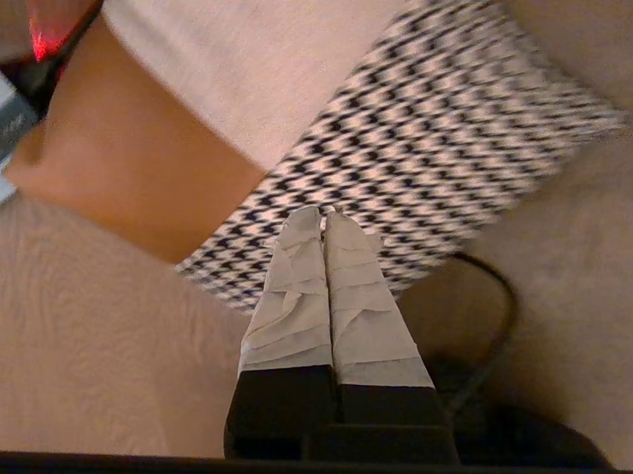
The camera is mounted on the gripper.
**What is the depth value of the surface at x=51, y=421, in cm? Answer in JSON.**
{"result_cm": 66.1}

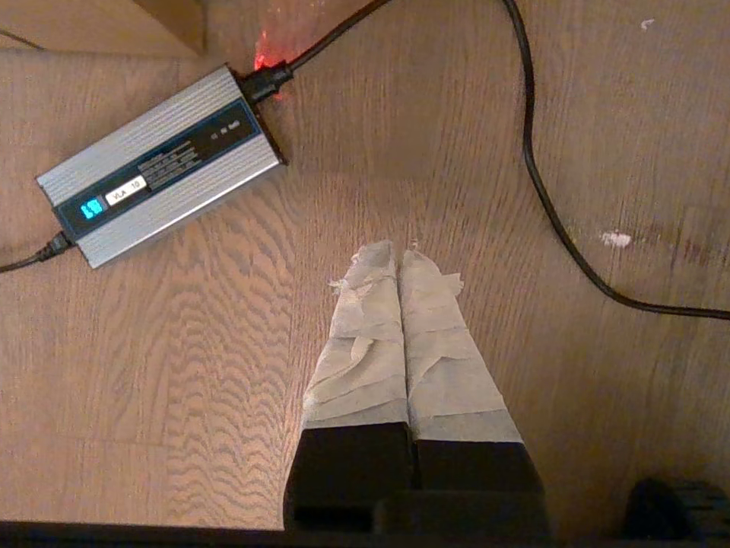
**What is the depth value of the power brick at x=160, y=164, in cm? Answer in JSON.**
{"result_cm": 45.6}

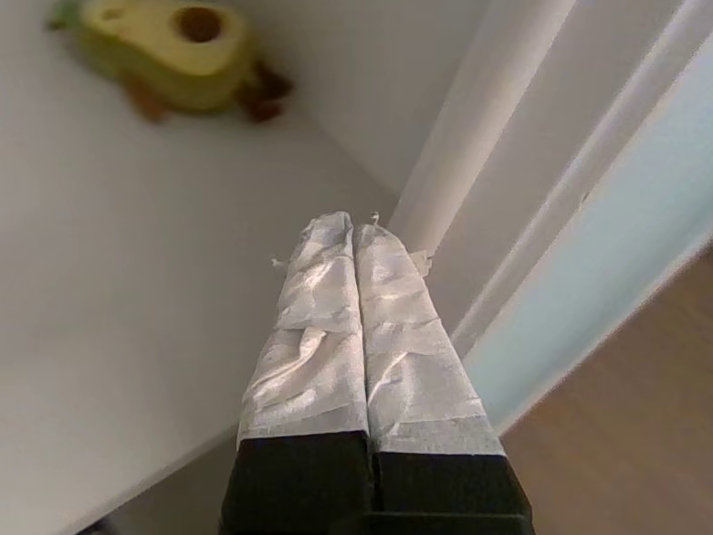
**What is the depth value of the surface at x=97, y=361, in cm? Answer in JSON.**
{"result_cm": 44.6}

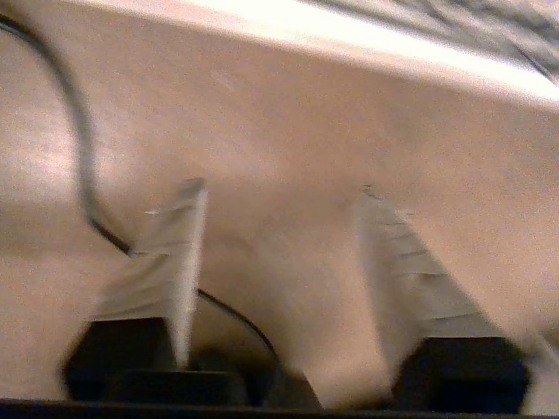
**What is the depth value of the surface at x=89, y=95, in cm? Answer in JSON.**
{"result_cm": 28.2}

